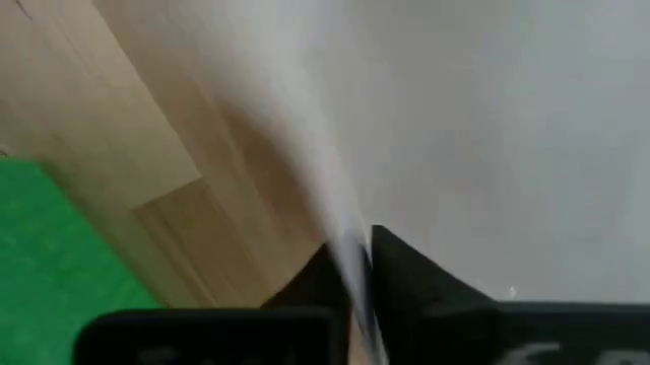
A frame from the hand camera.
[INFO] Euclidean the surface at (315, 178)–the white basket located at (349, 252) (meters): 0.040
[INFO] Euclidean the surface at (600, 197)–the surface at (368, 125) (meters): 0.098
[INFO] Euclidean the surface at (78, 95)–the surface at (470, 97) (meters): 0.133
[INFO] the white basket located at (349, 252) distance to camera (meters): 0.086
[INFO] depth reading for the surface at (458, 210) (meters): 0.130
[INFO] the surface at (600, 197) depth from viewpoint (meters): 0.130
[INFO] the surface at (368, 125) range from camera (meters): 0.116
[INFO] depth to the surface at (470, 97) (meters): 0.114
